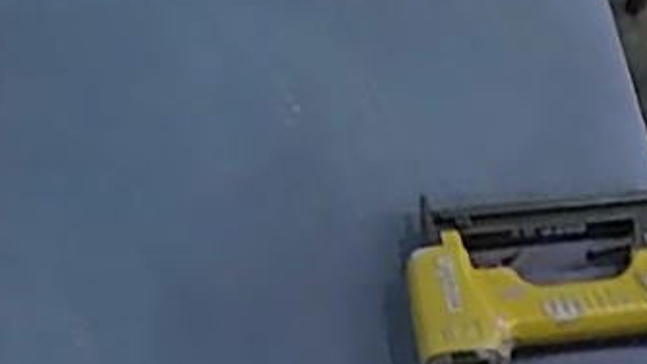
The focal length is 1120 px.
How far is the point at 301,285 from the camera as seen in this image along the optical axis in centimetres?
77.6

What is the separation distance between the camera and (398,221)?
31.20 inches

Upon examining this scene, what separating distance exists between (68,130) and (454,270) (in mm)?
339

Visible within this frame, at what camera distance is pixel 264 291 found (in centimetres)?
77.3

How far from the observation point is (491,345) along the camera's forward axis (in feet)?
2.245

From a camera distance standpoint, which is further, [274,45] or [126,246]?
[274,45]

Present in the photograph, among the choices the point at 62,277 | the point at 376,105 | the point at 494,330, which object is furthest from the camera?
the point at 376,105

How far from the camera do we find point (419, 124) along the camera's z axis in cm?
84.9

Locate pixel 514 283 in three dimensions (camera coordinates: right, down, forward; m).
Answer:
(0.124, 0.066, 0.720)

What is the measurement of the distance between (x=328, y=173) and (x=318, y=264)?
0.079m

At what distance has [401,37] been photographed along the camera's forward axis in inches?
34.93

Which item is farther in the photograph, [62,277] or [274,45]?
[274,45]

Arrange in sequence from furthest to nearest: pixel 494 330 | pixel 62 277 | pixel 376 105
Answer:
1. pixel 376 105
2. pixel 62 277
3. pixel 494 330

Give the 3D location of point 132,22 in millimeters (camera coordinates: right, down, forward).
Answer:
(-161, -135, 947)

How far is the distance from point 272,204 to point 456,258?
157 mm

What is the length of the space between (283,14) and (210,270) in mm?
250

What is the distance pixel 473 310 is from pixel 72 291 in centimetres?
27.4

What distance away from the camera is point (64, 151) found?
851 millimetres

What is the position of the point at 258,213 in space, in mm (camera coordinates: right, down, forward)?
(-47, 23, 809)

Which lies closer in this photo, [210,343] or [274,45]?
[210,343]

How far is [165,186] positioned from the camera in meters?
0.819

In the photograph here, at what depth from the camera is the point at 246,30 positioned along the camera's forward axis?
92.2cm

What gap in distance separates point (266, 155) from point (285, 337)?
15.1 cm
